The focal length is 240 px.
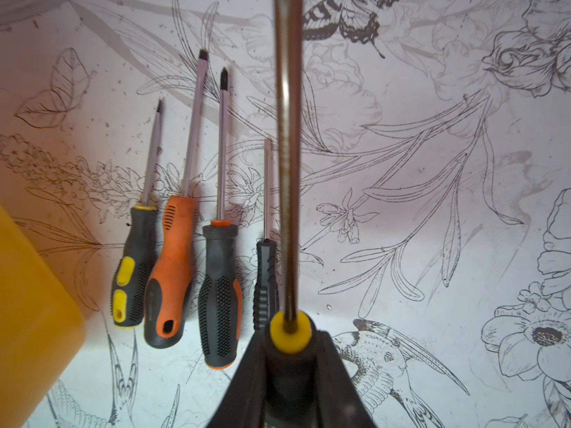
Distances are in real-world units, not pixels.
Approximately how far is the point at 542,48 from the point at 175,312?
0.311 m

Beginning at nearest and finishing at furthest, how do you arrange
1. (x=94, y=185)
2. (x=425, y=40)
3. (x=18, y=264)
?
1. (x=18, y=264)
2. (x=425, y=40)
3. (x=94, y=185)

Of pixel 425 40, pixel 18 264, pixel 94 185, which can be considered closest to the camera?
pixel 18 264

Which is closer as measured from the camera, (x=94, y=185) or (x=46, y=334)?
(x=46, y=334)

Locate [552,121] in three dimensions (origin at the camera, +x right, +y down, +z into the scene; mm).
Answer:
(194, -63, 169)

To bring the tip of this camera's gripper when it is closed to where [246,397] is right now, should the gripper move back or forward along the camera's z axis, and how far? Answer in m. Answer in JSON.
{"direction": "back", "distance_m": 0.031}

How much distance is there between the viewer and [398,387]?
19.5 cm

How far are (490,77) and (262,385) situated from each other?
9.02 inches

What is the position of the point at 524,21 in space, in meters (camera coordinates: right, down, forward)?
(0.169, -0.127, 0.164)

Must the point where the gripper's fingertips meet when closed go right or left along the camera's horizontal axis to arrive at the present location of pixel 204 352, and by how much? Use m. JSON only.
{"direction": "left", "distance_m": 0.059}

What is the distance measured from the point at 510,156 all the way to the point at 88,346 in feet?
1.179

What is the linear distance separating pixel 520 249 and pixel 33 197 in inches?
14.94

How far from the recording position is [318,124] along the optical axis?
0.581 feet

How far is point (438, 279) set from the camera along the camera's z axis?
0.185m

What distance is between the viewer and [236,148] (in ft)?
0.597

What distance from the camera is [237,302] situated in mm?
172

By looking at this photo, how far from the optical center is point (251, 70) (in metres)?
0.176

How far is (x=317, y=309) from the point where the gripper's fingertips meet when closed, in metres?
0.101

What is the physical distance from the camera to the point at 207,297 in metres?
0.166

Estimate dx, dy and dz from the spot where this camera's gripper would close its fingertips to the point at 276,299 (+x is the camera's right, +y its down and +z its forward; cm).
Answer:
(-0.9, 0.9, 8.2)

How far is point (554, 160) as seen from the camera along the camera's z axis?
172mm

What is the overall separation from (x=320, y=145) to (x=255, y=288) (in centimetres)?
11.0

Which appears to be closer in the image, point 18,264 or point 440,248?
point 18,264

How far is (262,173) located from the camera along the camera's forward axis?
0.183m

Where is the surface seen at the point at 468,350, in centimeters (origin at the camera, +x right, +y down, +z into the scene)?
(14.5, 10.1, 19.0)

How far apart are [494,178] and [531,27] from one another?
101 mm

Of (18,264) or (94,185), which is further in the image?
(94,185)
